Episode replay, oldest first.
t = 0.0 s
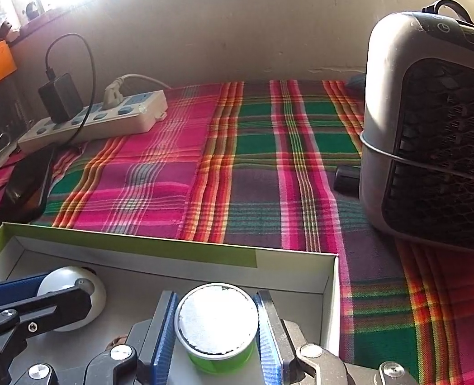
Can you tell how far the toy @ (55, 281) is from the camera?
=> roughly 13.2 cm
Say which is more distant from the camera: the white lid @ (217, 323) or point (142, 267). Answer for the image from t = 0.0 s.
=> point (142, 267)
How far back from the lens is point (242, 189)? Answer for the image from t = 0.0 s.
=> roughly 21.0 cm
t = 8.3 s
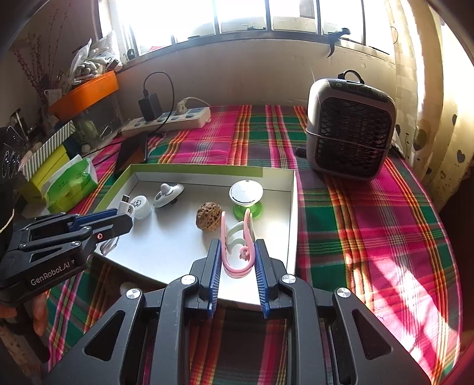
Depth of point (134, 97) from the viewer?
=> roughly 48.5 cm
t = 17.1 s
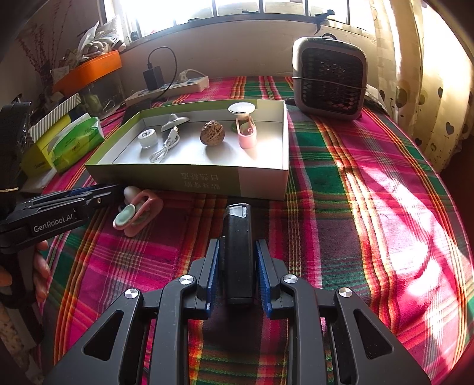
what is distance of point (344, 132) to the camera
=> roughly 22.0 cm
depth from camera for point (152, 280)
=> roughly 11.8 cm
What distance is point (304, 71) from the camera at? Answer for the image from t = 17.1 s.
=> roughly 20.4 cm
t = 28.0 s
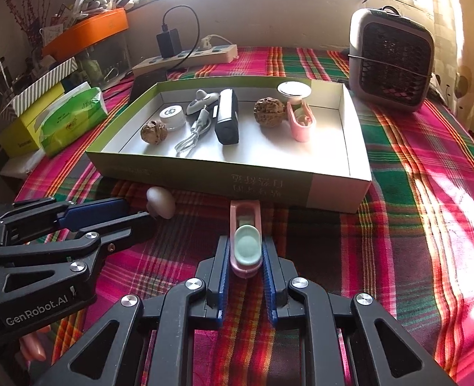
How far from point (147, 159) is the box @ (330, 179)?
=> roughly 12.7 cm
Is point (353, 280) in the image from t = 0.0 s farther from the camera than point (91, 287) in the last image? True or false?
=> true
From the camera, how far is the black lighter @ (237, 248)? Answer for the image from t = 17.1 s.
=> roughly 10.5 cm
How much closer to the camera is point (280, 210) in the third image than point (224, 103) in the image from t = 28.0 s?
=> 4.7 cm
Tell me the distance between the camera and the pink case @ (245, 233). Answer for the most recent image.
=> roughly 11.2 cm
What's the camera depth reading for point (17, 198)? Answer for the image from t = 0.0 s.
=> roughly 23.8 cm
